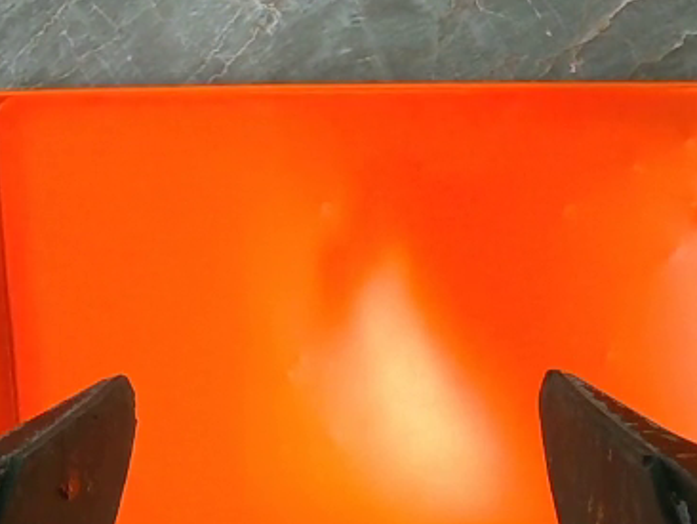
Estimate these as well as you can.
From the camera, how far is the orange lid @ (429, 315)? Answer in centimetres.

27.5 cm.

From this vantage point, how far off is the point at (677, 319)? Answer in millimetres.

260 mm.

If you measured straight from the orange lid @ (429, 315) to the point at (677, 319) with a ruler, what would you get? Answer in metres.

0.086 m.

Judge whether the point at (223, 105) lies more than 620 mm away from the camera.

No.

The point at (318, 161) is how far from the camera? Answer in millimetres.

273 mm.

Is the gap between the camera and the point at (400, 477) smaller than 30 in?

Yes.

